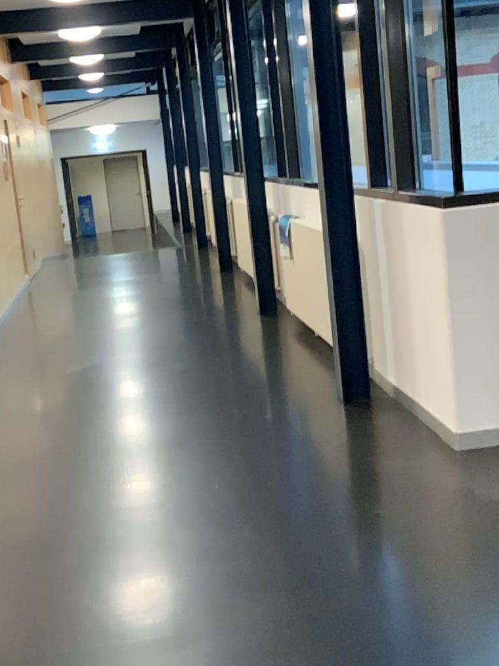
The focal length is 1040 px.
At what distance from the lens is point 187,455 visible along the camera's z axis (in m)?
4.94

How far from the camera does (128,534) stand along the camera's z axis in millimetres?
4018

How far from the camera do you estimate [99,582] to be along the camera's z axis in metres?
3.58

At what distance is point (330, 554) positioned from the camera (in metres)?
3.65

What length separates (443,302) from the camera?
4.60 meters

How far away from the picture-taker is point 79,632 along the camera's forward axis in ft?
10.6

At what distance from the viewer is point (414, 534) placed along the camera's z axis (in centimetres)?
374

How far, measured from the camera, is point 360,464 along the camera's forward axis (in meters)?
4.58
